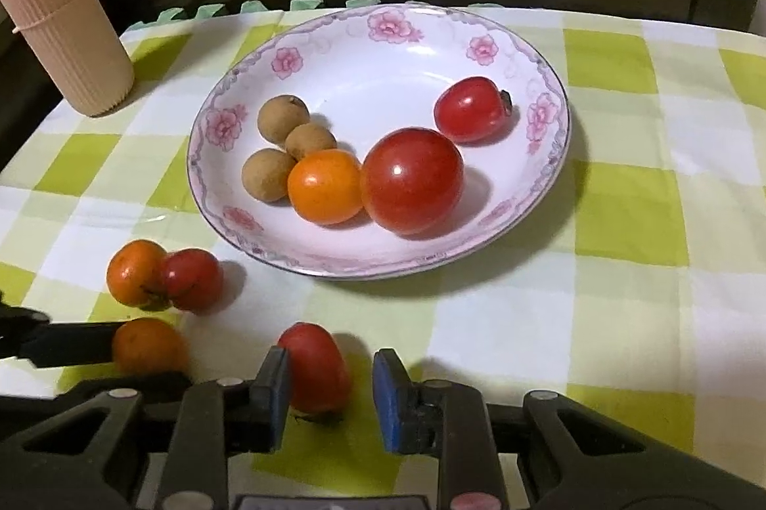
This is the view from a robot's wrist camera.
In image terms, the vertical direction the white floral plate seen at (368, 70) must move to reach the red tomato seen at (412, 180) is down.
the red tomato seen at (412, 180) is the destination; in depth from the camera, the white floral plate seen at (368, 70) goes closer
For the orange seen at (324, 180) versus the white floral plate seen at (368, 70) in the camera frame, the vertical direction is down.
